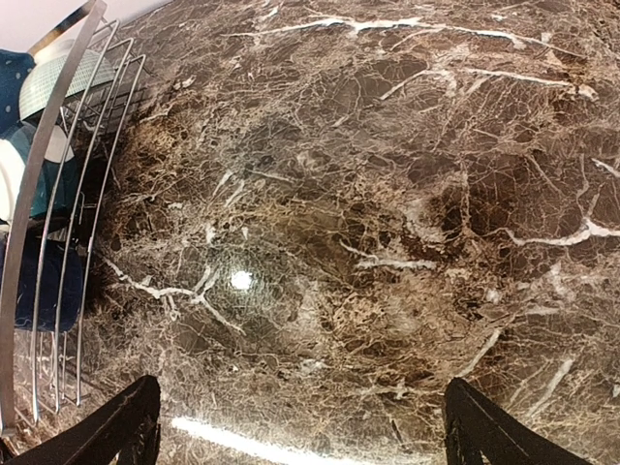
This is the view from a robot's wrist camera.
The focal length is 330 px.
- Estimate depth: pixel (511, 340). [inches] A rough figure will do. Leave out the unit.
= 6
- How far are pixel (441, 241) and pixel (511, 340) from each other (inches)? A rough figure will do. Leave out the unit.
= 3
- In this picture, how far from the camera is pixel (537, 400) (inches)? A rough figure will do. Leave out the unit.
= 6
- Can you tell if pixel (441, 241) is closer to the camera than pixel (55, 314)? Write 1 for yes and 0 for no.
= 1
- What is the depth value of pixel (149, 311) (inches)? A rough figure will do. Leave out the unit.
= 10
